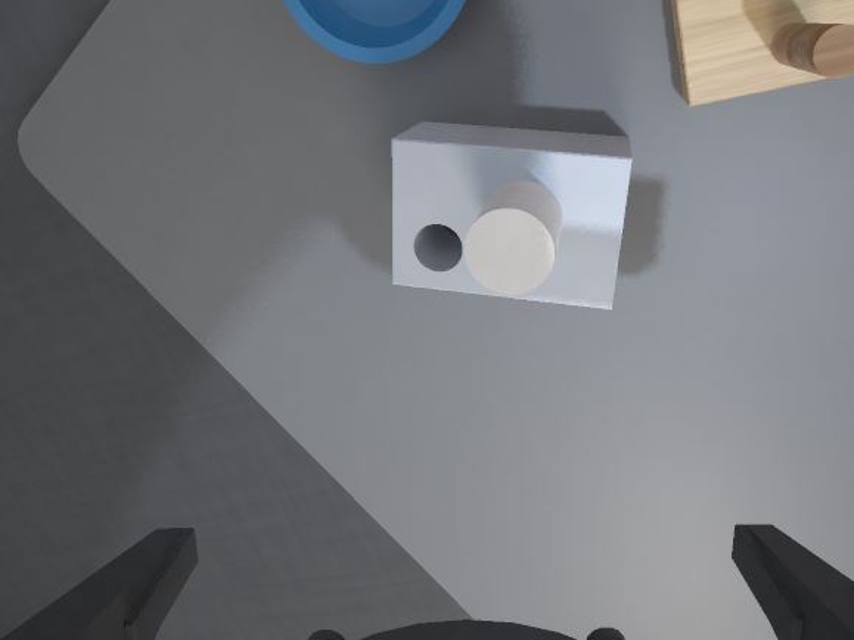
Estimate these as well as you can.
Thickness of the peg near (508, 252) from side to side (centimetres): 2
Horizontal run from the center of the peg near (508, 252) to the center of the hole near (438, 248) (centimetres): 3
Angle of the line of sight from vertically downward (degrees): 29
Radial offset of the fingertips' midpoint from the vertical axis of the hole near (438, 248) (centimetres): 4
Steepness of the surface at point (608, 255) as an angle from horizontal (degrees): 0
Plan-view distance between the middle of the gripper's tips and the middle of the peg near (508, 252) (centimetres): 4
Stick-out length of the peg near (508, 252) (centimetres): 3
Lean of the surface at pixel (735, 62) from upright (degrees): 90
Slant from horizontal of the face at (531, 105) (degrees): 0
